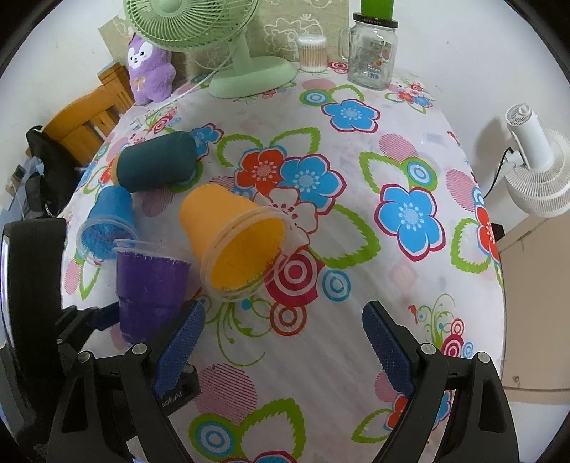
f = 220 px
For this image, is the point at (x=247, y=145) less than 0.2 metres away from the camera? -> No
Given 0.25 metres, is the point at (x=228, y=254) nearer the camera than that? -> Yes
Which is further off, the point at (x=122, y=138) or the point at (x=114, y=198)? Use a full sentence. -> Of the point at (x=122, y=138) and the point at (x=114, y=198), the one farther from the camera is the point at (x=122, y=138).
